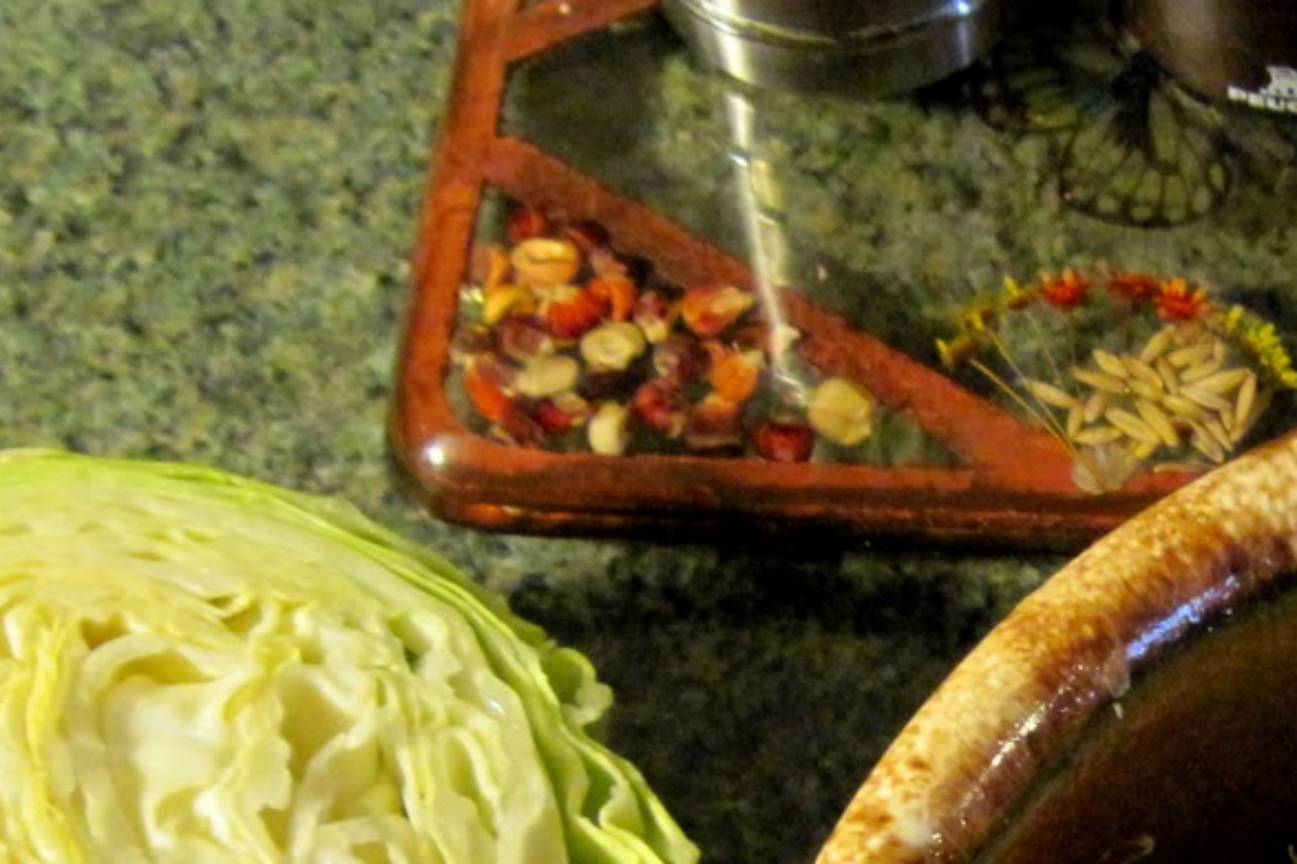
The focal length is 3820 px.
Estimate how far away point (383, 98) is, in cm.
59.0
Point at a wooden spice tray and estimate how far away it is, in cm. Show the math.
Location: (666, 330)
Edge pixels: (445, 124), (1061, 549)
Size in pixels = √((1061 - 445)² + (549 - 124)²) = 748 px
Real size ≈ 10.8 cm
Depth = focal length · real size / size in pixels = 3820 · 10.8 / 748 = 55.2 cm
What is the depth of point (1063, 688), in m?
0.42
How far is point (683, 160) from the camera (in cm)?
58.1
